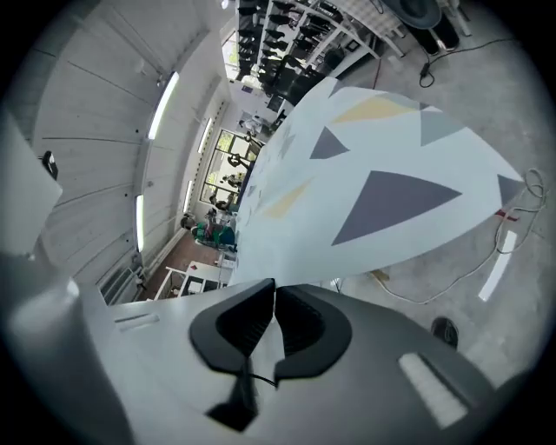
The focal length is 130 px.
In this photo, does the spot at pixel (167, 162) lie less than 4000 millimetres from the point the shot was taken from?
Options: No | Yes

Yes

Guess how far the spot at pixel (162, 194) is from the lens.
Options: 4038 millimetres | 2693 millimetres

2693 millimetres

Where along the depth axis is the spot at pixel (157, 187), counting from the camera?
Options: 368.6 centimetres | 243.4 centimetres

243.4 centimetres

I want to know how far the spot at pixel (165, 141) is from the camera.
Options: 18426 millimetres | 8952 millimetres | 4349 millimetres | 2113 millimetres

2113 millimetres

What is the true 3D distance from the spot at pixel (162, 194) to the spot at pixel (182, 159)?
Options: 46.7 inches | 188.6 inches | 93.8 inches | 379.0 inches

46.7 inches

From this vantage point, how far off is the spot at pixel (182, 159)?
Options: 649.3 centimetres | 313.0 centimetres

313.0 centimetres

